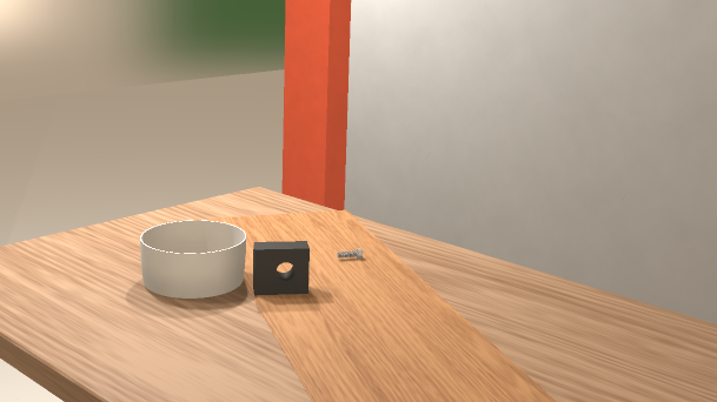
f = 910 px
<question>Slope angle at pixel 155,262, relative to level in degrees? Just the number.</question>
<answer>89</answer>
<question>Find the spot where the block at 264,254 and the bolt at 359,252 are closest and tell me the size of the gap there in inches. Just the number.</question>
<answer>3.8</answer>
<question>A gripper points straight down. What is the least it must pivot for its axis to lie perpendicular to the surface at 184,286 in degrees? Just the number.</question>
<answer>85</answer>
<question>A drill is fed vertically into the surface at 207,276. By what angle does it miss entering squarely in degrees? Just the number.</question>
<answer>87</answer>
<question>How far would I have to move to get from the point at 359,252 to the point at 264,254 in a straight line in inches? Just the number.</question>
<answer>6.9</answer>
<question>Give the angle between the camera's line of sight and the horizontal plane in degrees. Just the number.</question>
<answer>16</answer>
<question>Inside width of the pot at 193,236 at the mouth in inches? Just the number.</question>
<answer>4.7</answer>
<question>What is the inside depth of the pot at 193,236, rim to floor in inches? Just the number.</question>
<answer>1.8</answer>
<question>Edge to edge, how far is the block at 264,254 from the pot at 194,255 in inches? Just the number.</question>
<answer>0.5</answer>
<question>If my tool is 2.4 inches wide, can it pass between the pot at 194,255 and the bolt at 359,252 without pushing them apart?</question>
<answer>yes</answer>
